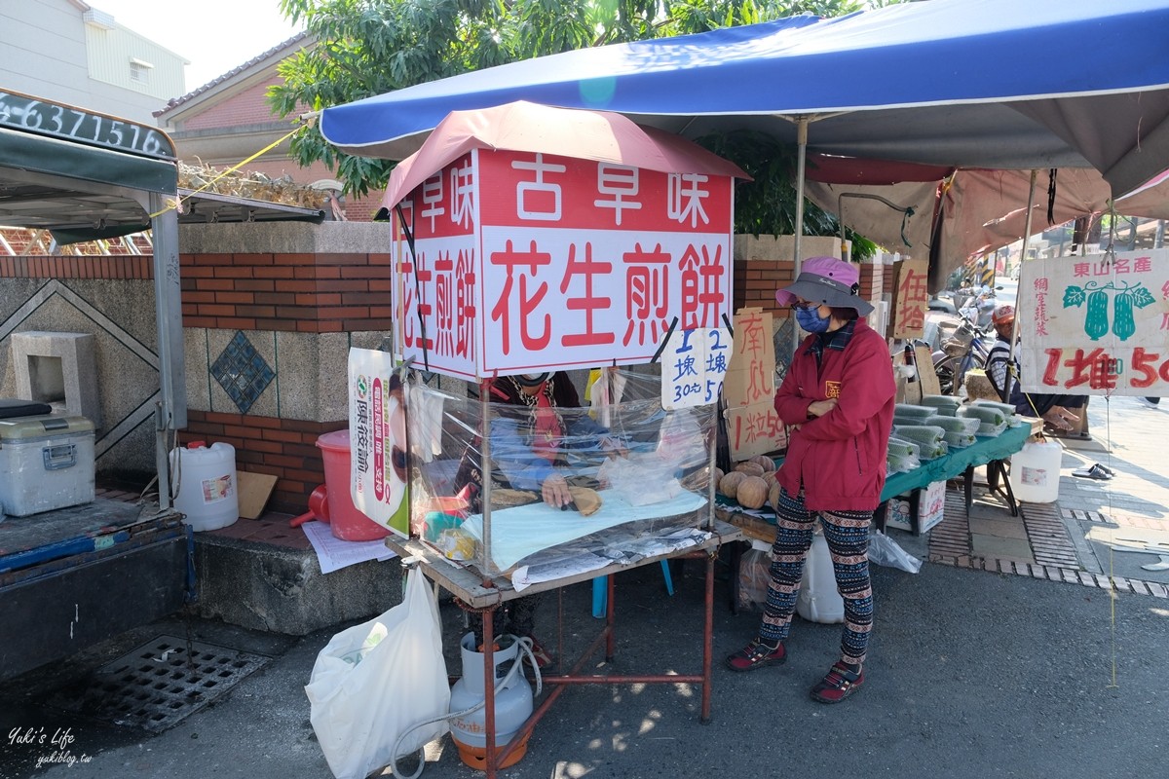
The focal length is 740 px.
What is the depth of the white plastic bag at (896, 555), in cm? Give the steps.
Edge pixels: (869, 537), (919, 571)
Physical span ≈ 41.3 cm
Span in the image = sqrt((919 - 869)^2 + (571 - 537)^2) = 60 px
Distance from the camera = focal length * physical span / span in the image = 740 * 41.3 / 60 = 509.4 cm
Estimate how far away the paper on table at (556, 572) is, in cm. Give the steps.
Edge pixels: (513, 588), (611, 559)
Physical span ≈ 37.9 cm
Span in the image = sqrt((611 - 513)^2 + (588 - 559)^2) = 102 px
Distance from the camera = focal length * physical span / span in the image = 740 * 37.9 / 102 = 275.0 cm
